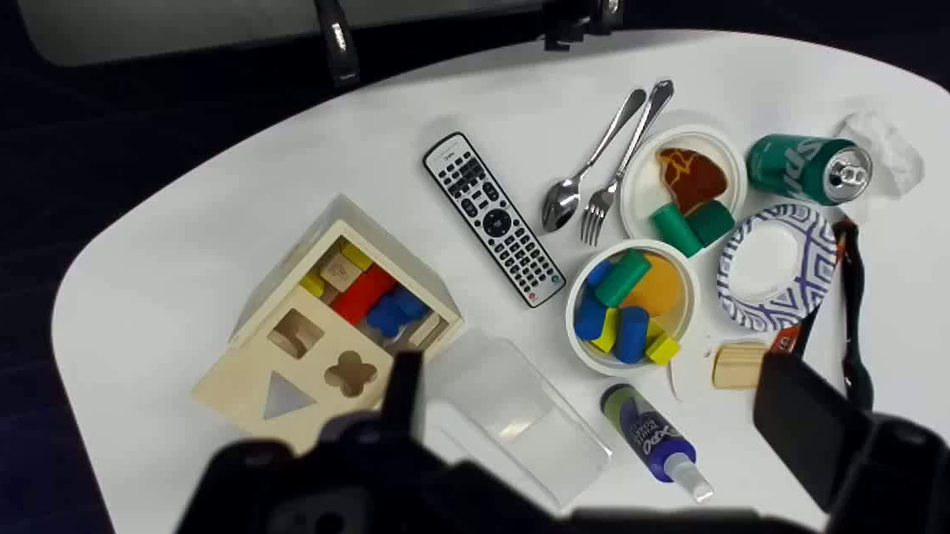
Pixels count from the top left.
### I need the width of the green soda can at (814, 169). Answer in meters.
~0.062m

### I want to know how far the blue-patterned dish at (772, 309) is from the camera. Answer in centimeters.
~74.3cm

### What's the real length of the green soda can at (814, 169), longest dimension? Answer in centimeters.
~12.3cm

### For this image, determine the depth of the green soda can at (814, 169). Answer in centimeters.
~59.5cm

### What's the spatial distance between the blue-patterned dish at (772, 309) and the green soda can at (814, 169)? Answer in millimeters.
~204mm

